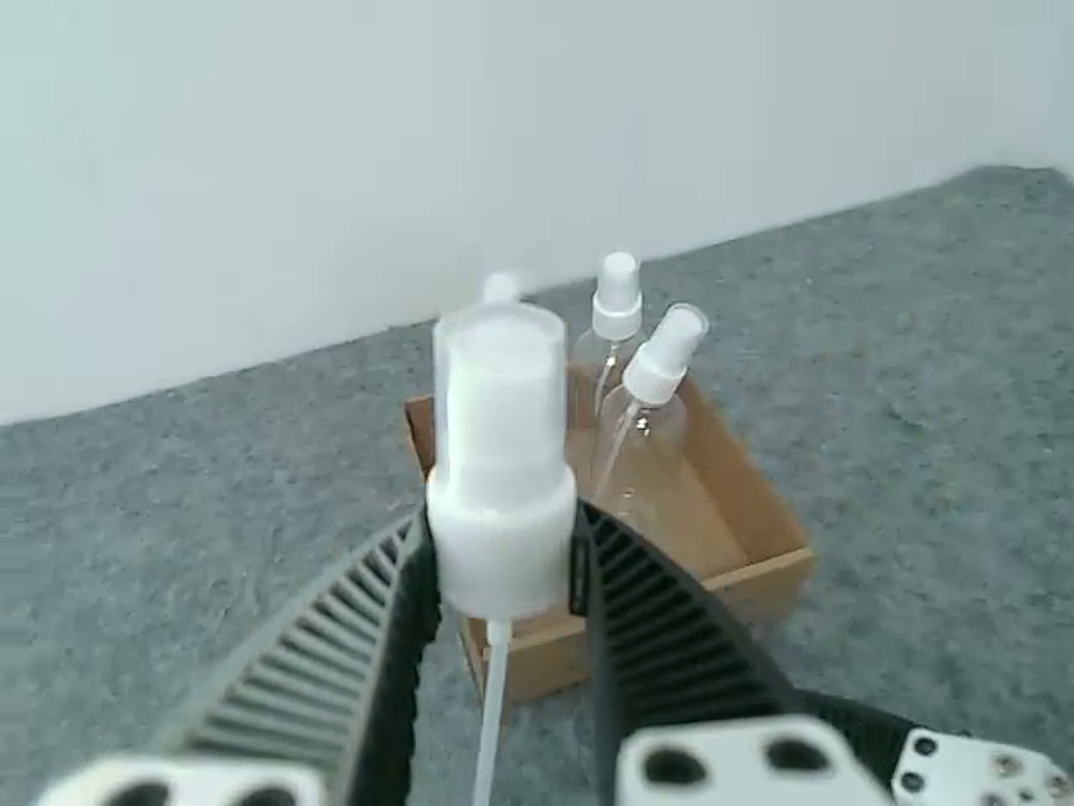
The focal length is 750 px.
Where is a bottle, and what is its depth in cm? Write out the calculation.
Pixel: (643, 415)
Endpoints: (601, 410), (685, 426)
Size in the image = sqrt((685 - 601)^2 + (426 - 410)^2) = 86 px
Physical size: about 4.0 cm
Depth = focal length * physical size / size in the image = 750 * 4.0 / 86 = 34.9 cm
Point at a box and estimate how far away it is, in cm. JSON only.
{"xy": [740, 541], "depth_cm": 40.5}
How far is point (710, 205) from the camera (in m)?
0.588
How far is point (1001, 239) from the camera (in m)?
0.623
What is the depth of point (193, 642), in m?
0.365
